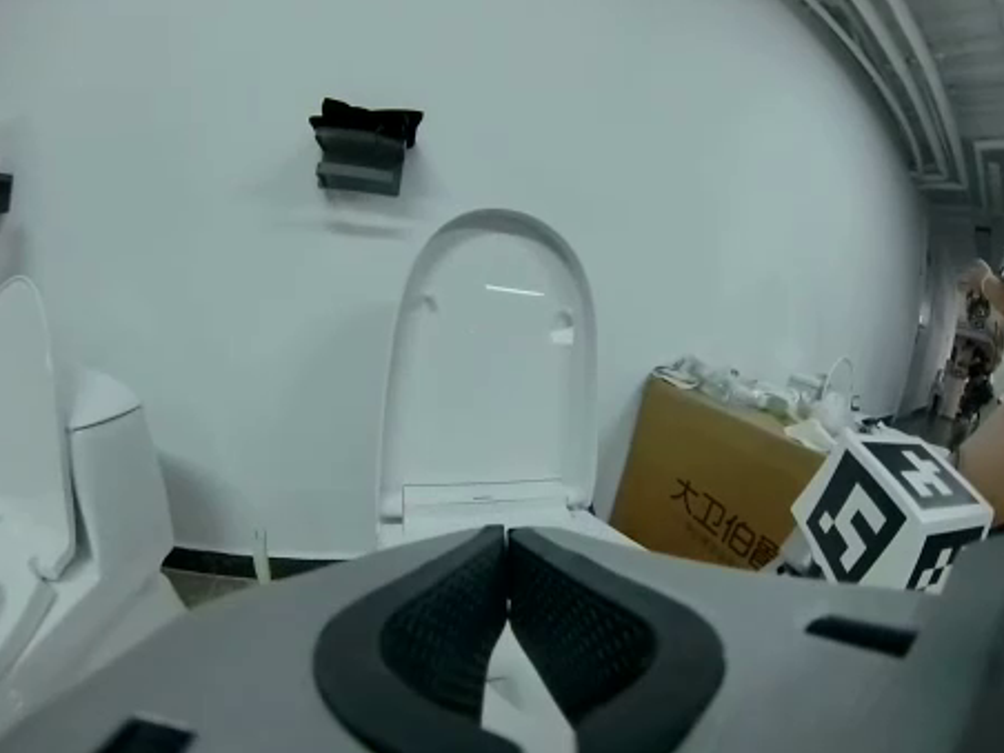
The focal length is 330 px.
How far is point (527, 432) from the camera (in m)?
0.616
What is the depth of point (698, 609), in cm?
5.2
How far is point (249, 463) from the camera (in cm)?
67.6
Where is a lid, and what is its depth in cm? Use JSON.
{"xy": [492, 387], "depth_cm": 59.1}
